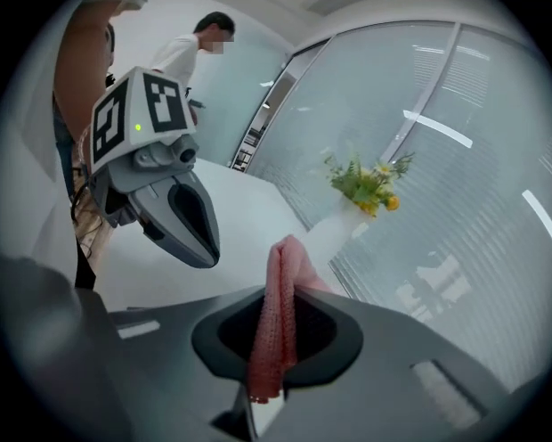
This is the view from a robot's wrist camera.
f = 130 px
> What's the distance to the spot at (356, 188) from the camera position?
roughly 9.3 in
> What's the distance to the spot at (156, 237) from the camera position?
roughly 3.4 in
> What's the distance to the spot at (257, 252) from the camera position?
roughly 14.1 in
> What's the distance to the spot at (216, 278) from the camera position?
roughly 9.6 in
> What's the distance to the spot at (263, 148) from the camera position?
roughly 45.7 in
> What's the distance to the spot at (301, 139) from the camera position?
roughly 29.8 in
